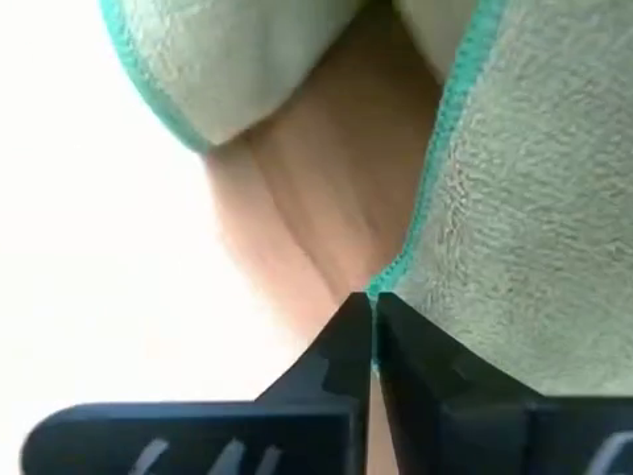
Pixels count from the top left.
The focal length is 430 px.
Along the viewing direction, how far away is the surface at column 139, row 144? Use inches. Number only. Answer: 5.7
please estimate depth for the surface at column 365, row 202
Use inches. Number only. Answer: 5.5
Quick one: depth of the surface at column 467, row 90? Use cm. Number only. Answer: 9.7
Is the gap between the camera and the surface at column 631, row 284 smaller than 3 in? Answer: No
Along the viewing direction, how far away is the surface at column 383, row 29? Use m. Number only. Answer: 0.141
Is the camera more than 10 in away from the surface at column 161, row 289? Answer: No
